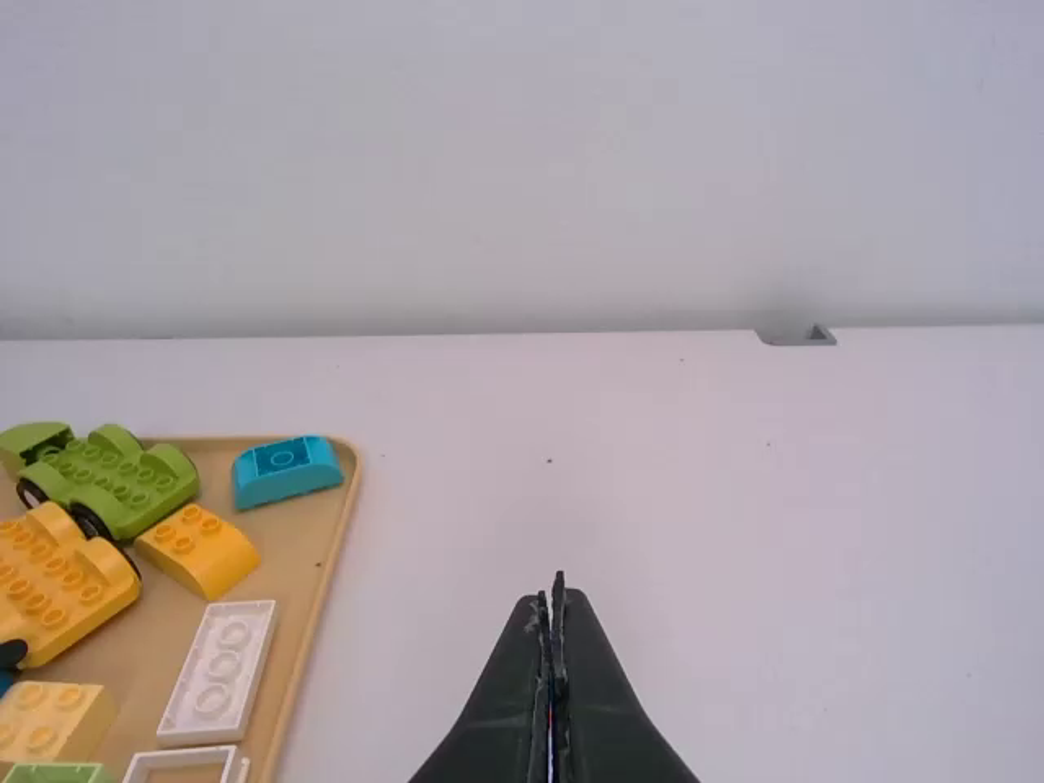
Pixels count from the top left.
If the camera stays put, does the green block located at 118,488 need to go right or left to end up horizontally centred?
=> Right.
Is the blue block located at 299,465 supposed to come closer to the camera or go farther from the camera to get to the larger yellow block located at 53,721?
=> Closer.
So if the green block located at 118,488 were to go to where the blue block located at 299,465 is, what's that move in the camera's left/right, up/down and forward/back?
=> Right 4 in, then up 0 in, then forward 1 in.
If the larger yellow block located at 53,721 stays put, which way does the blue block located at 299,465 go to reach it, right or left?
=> Left.
